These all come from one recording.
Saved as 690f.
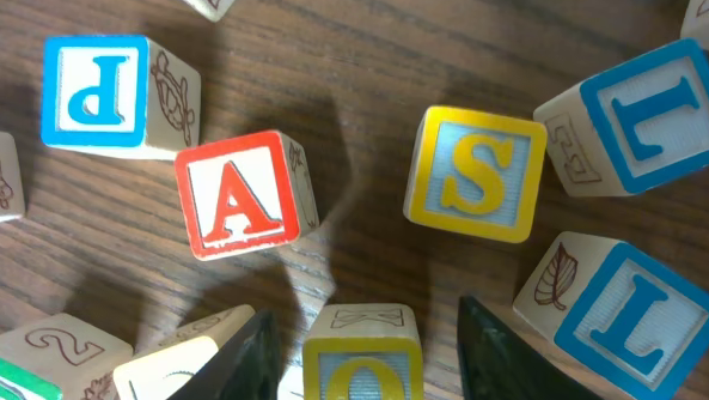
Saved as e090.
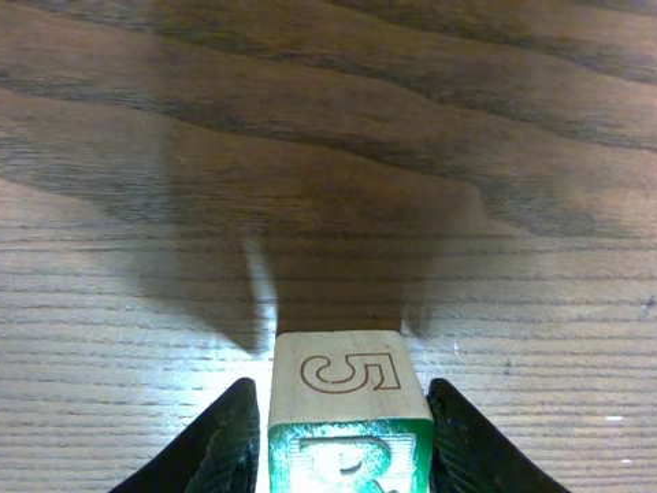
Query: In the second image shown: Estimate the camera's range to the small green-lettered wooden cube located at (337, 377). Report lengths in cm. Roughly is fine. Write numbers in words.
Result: Nine centimetres.
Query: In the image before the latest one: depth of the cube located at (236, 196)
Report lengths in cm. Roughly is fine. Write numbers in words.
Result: Ten centimetres.
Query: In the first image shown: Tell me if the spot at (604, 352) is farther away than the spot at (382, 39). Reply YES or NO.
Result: NO.
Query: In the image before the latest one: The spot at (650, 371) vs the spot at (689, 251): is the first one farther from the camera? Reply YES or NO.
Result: NO.
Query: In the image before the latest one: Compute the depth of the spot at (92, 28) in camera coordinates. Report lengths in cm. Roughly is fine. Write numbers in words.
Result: Thirteen centimetres.
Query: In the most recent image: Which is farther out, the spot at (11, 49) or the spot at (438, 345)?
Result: The spot at (438, 345).
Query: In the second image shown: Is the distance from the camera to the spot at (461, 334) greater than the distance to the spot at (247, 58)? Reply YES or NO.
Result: YES.
